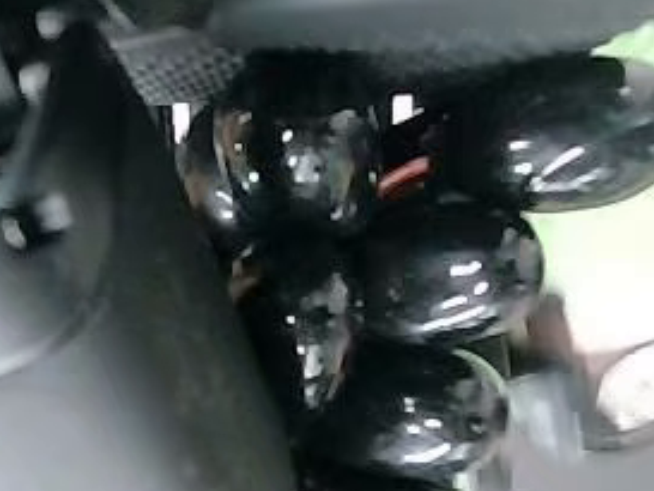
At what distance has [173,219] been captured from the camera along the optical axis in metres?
0.063

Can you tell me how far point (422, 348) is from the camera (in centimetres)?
9.2

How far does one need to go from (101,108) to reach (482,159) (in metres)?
0.050

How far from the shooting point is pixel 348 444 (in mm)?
90

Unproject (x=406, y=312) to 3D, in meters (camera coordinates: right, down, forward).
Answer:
(0.009, 0.008, 0.089)

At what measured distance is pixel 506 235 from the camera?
0.296ft

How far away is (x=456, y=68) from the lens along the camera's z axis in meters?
0.089

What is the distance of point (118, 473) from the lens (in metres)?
0.058

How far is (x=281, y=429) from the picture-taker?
78mm

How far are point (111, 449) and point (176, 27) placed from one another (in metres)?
0.036

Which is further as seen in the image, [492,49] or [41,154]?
[492,49]

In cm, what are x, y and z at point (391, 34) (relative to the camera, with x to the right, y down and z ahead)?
(0.5, -1.7, 6.2)

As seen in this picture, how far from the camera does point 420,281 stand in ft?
0.290

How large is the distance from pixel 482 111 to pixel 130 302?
5.2 cm

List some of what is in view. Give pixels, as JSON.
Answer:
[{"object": "black grapes", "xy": [408, 322]}]
